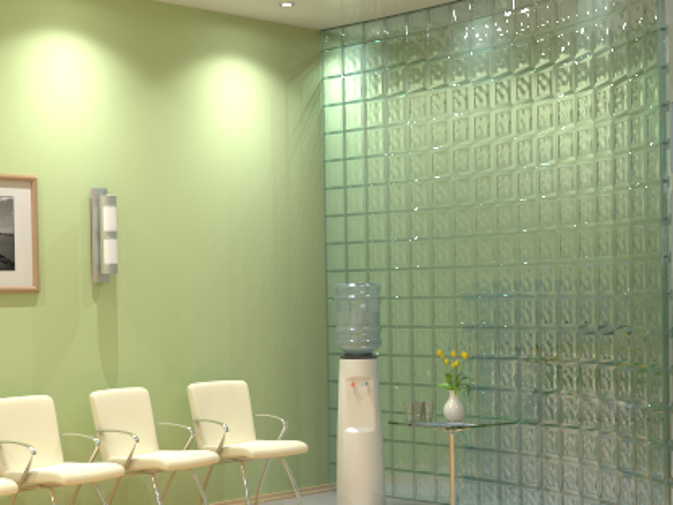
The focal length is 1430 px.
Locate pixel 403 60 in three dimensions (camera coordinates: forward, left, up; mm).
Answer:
(10013, -453, 1313)

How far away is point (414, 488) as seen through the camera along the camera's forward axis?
990 cm

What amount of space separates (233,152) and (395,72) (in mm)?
1271

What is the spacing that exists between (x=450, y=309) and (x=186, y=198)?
1912 millimetres

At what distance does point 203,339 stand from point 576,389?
2.47 metres

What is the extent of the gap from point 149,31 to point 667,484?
424cm

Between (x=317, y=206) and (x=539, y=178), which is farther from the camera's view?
(x=317, y=206)

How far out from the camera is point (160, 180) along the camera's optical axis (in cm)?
925

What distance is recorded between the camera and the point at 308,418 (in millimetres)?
10296

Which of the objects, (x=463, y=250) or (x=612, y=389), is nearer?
(x=612, y=389)

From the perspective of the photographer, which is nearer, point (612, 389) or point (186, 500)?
point (612, 389)

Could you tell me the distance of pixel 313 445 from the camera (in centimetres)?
1033

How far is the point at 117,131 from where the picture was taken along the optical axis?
8.98 m

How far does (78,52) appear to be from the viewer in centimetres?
876

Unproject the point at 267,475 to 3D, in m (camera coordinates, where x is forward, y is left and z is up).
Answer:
(9.95, 0.48, -1.55)

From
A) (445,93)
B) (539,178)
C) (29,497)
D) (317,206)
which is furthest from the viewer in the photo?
(317,206)

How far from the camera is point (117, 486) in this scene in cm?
839

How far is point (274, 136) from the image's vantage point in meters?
10.1

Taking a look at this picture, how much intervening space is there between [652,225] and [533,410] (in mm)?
1704

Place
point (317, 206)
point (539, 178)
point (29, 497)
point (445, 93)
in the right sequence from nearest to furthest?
1. point (29, 497)
2. point (539, 178)
3. point (445, 93)
4. point (317, 206)

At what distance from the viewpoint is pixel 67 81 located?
28.5ft

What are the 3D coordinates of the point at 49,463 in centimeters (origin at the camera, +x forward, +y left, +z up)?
(815, 166, -122)

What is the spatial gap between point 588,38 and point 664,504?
2.74 meters
